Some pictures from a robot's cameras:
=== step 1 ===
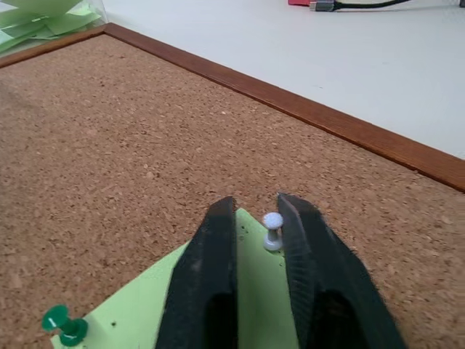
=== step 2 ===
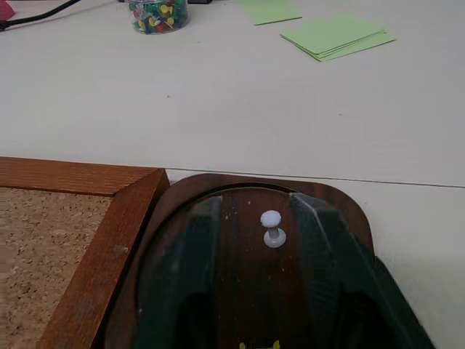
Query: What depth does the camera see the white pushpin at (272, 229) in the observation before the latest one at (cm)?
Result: 9.1 cm
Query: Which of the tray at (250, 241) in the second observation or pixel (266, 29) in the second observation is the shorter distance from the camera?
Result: the tray at (250, 241) in the second observation
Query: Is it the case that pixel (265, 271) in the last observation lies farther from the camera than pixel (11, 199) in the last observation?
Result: no
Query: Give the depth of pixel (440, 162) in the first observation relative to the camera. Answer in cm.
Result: 12.4 cm
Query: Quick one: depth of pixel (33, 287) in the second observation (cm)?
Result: 11.0 cm
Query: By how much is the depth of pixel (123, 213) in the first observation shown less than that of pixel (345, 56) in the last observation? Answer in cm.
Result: 12.1 cm
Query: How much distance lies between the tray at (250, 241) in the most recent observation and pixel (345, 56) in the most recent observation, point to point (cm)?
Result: 19.9 cm
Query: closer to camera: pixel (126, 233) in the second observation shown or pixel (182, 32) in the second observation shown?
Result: pixel (126, 233) in the second observation shown
